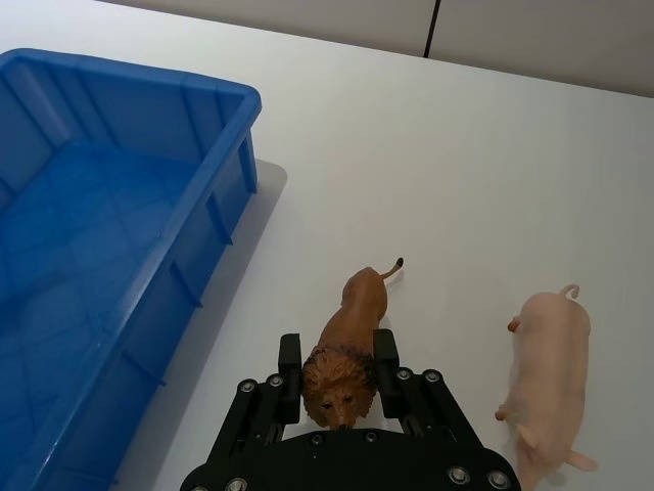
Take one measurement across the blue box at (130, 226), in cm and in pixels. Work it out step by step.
Physical size ~ 22.1 cm
Edges: (130, 64), (130, 440)
Apparent size = 440 - 64 = 376 px
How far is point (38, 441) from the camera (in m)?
0.13
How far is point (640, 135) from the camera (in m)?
0.33
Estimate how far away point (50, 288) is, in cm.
24.2
